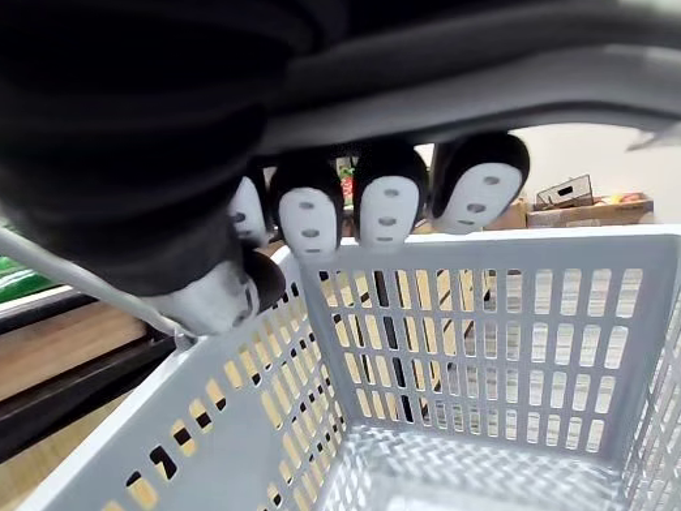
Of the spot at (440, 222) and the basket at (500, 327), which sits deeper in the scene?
the basket at (500, 327)
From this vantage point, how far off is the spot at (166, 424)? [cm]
18.2 cm
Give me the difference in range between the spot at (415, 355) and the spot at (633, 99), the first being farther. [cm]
24.1 cm
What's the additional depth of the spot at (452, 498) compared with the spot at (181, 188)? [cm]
25.5 cm
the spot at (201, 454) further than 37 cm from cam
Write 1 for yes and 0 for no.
0
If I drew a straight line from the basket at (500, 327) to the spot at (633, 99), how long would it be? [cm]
22.6 cm
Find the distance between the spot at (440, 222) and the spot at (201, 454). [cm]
18.0 cm
